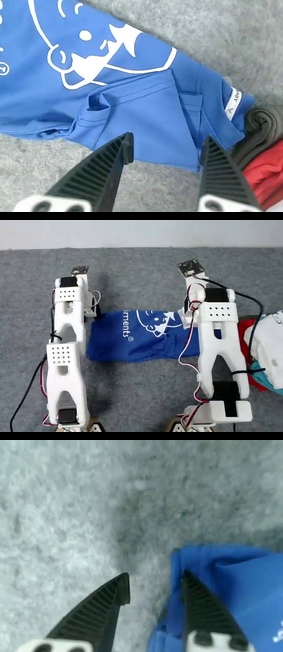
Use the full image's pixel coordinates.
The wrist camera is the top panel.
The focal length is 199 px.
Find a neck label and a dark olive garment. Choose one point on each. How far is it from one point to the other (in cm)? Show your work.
Neck label: pixel (233, 102), depth ≈ 19.8 cm
Dark olive garment: pixel (261, 126), depth ≈ 19.0 cm
Gap in the image plane ≈ 3.2 cm
Depth gap = 19.8 - 19.0 = 0.8 cm
Distance = sqrt(gap in the image plane^2 + depth gap^2) = sqrt(3.2^2 + 0.8^2) = 3.3 cm
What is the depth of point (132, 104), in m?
0.21
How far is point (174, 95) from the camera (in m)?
0.20
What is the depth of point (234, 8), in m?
0.20
